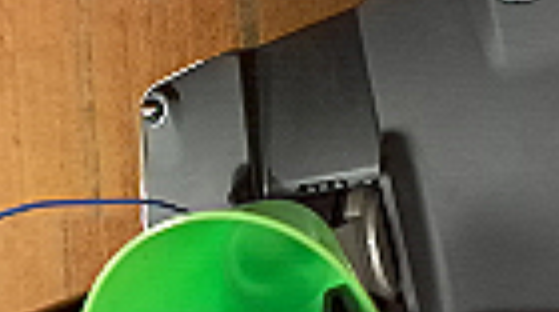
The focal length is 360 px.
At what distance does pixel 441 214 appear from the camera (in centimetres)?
37.1

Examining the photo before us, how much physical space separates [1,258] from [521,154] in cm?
172.8

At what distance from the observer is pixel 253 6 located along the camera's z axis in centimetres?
83.1

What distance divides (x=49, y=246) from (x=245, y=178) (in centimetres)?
109.1

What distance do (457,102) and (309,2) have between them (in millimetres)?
489

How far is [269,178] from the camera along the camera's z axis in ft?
1.715

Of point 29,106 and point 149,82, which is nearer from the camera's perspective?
point 149,82

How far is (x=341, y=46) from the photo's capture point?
19.38 inches

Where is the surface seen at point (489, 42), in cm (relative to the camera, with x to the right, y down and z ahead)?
(22.1, -12.0, 36.4)

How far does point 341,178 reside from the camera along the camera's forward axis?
46.3cm

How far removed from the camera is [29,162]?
4.332 feet

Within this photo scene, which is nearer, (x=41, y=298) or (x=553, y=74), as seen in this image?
(x=553, y=74)

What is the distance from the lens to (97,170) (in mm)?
1134

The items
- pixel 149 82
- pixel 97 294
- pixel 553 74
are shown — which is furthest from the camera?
pixel 149 82

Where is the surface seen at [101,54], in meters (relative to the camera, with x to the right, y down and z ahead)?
(-0.534, -0.309, 1.109)

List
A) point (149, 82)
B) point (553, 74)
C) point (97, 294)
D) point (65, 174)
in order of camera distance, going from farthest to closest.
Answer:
point (65, 174) → point (149, 82) → point (553, 74) → point (97, 294)

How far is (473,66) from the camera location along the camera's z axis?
0.372 m

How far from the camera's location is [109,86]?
3.591 ft

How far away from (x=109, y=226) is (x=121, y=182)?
0.478 feet

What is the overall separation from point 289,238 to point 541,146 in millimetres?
302

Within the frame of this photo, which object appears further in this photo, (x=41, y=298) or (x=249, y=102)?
(x=41, y=298)

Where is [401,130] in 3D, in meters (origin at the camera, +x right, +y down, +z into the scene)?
(0.138, -0.029, 0.401)

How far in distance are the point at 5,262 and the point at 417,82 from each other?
163.2cm
